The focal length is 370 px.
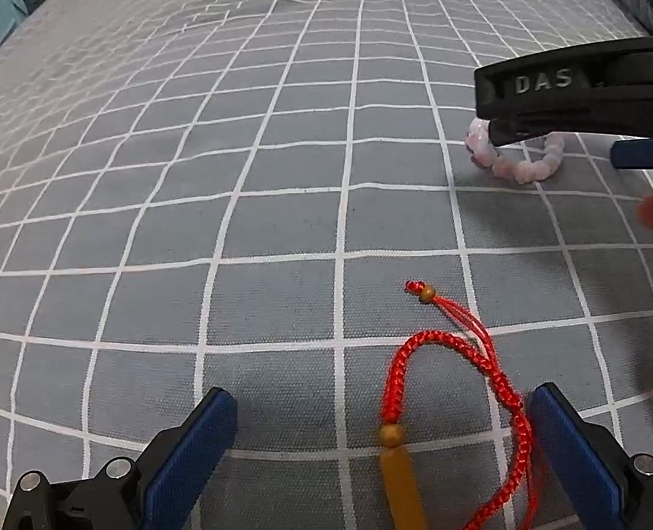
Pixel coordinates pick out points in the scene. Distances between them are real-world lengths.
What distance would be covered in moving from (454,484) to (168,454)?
82 millimetres

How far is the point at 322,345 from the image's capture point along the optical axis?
12.2 centimetres

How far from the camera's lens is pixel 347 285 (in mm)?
134

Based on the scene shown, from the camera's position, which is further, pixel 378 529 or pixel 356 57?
pixel 356 57

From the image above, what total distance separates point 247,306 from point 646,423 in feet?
0.53

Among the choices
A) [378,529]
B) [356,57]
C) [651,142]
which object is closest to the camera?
[378,529]

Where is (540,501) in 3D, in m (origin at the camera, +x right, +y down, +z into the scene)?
(0.066, 0.076, 0.085)

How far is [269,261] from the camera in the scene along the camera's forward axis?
0.469 ft

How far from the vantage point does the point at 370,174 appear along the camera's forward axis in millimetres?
169

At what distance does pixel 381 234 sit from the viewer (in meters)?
0.15

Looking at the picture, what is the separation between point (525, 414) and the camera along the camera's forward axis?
0.10 meters

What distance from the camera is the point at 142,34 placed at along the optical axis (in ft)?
1.16

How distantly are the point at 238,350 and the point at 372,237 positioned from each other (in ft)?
0.22

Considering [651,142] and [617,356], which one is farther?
[651,142]

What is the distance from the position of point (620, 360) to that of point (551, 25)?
46.7cm

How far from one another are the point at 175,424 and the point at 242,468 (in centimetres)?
2.7

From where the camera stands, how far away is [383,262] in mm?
140

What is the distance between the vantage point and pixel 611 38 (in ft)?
1.17

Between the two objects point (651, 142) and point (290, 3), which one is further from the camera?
point (290, 3)

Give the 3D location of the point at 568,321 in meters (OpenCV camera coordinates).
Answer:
(0.093, 0.021, 0.120)

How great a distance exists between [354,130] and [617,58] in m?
0.14

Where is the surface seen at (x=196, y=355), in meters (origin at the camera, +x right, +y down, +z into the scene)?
(-0.047, 0.031, 0.123)

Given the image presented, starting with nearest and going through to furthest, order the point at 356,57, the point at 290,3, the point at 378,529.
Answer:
1. the point at 378,529
2. the point at 356,57
3. the point at 290,3
